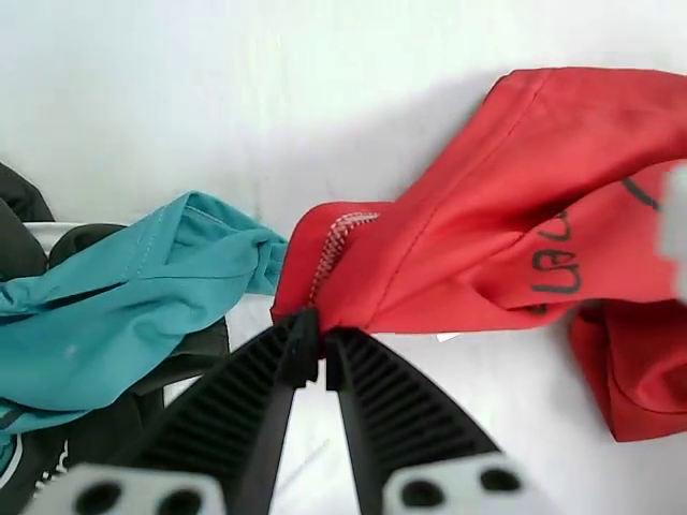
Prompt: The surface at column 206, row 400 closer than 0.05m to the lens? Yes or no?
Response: no

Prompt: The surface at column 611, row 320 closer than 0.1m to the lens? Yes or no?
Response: no

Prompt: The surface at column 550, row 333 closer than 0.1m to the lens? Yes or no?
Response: no

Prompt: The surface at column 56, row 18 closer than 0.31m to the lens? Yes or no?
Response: yes

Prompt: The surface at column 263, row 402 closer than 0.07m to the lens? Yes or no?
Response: no

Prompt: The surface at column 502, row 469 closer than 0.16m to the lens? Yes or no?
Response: yes

